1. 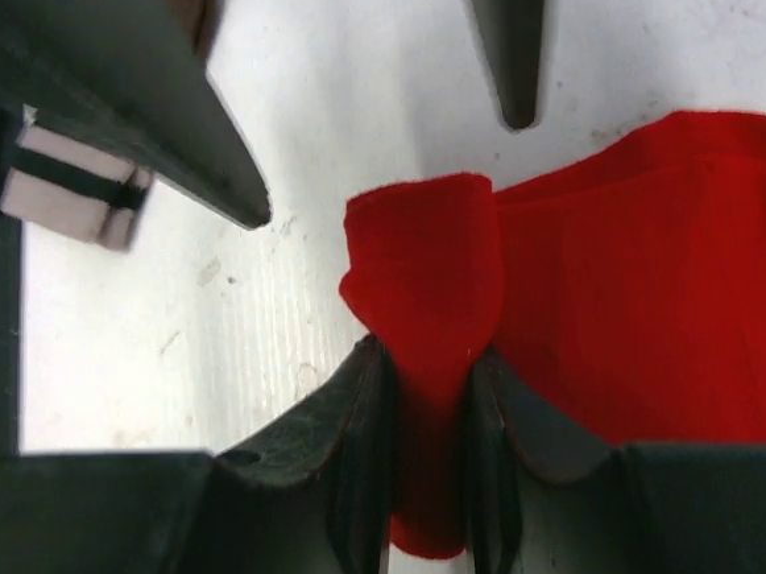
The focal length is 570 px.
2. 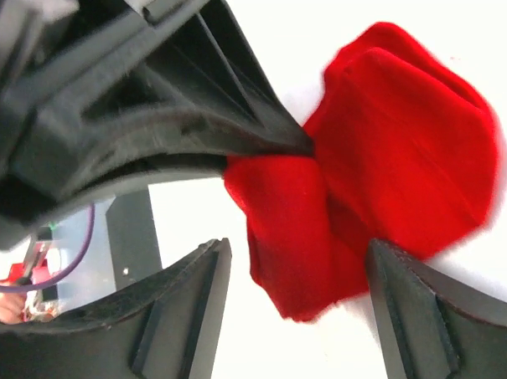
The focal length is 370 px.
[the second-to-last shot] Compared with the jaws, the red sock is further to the right in the image.
